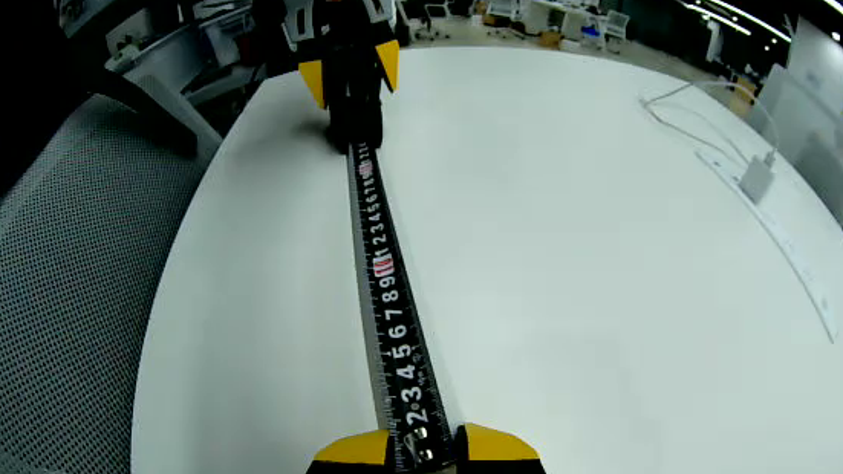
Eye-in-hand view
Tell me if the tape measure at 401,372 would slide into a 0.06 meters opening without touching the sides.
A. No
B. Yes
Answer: B
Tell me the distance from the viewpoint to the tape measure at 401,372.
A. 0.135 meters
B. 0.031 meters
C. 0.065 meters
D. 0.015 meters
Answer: A
